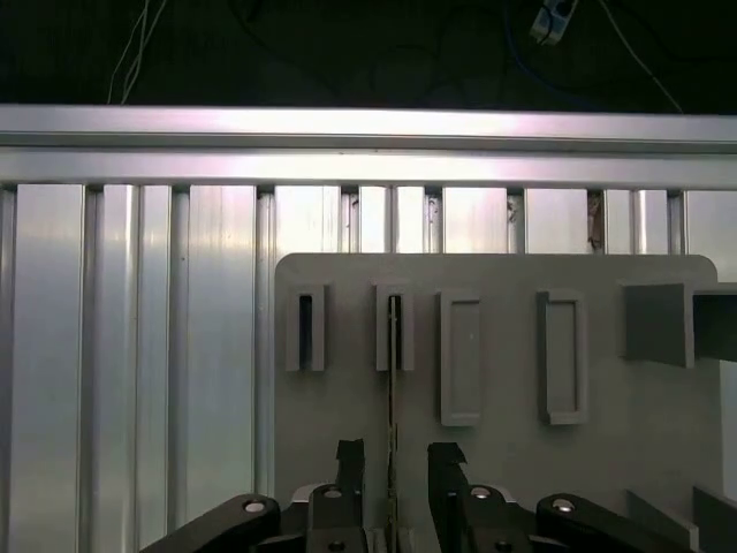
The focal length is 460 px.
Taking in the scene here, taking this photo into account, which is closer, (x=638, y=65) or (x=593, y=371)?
(x=593, y=371)

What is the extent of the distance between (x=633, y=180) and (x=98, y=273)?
0.261 metres

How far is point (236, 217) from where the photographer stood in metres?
0.214

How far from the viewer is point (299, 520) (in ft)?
0.379

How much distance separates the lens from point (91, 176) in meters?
0.212

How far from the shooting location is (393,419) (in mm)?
201

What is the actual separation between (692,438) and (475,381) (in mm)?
109

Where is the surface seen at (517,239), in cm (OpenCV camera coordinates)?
(7.3, -2.1, 22.0)

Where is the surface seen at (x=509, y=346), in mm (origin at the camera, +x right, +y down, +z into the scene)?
(65, 29, 207)

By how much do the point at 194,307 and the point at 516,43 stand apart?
3.692ft

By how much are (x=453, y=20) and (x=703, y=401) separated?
3.585ft

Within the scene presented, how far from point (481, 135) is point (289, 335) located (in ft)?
0.430

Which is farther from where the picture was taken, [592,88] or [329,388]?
[592,88]

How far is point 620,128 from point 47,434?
307 millimetres

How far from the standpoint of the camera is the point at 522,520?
4.30 inches

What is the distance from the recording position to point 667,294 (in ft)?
0.594

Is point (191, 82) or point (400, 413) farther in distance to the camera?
point (191, 82)

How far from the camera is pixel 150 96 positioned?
1045 mm

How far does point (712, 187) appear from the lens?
22.3 centimetres

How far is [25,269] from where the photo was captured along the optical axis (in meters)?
0.209

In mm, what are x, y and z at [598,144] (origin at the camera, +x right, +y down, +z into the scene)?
(114, -68, 222)
